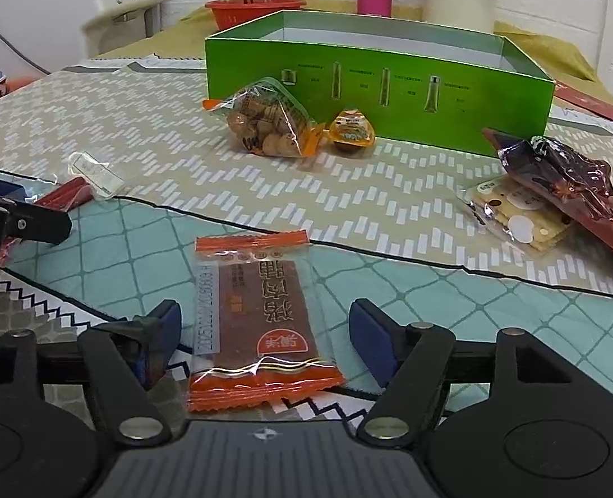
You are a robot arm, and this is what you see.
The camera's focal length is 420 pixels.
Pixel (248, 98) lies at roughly 26.2 centimetres from the camera.
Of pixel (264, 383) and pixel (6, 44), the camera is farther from pixel (6, 44).
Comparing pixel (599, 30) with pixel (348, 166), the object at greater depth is pixel (599, 30).
